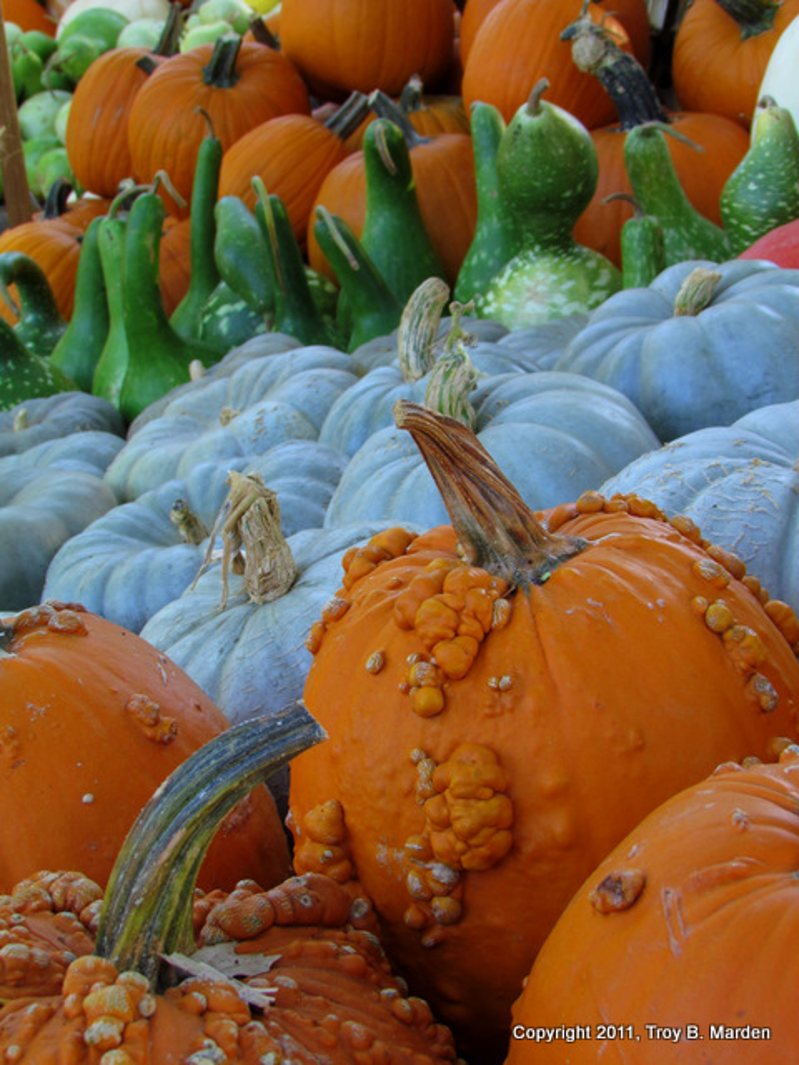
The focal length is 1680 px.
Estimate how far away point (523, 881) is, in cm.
77.2
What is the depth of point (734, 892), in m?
0.690
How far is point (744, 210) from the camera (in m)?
1.476
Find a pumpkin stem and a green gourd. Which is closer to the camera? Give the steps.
Pumpkin stem: at (188, 836), depth ~ 72.6 cm
Green gourd: at (546, 218), depth ~ 152.8 cm
Compare the depths: 72.6 < 152.8
Closer to the camera: pumpkin stem
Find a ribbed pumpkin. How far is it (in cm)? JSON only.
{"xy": [218, 95], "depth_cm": 210.5}
